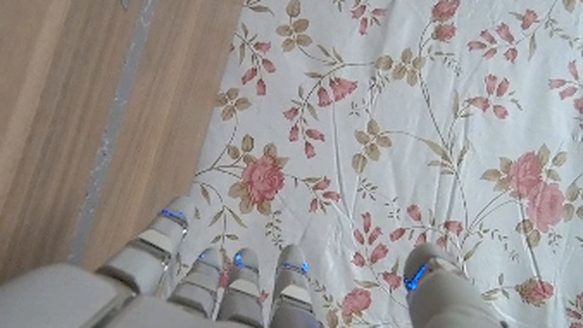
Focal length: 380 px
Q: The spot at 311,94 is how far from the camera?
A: About 55.4 cm
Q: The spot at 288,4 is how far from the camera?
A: About 57.8 cm
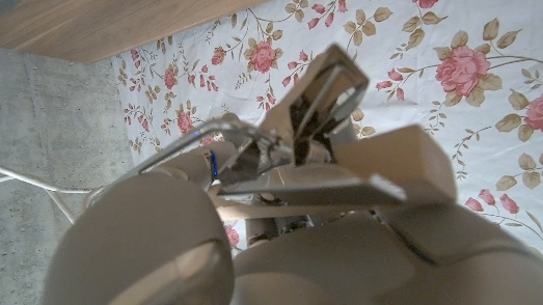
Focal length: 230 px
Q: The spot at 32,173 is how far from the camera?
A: About 63.2 cm
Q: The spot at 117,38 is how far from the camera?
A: About 58.8 cm
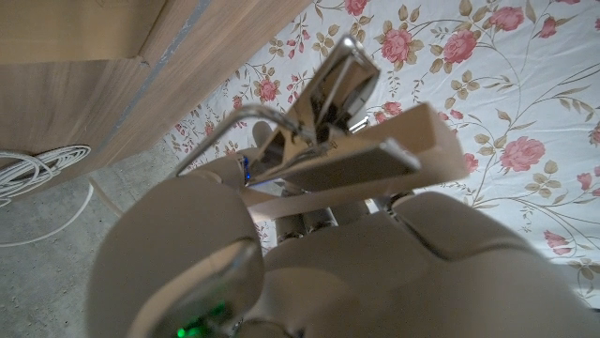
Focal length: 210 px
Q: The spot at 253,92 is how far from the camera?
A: About 62.5 cm
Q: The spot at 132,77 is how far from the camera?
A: About 34.7 cm
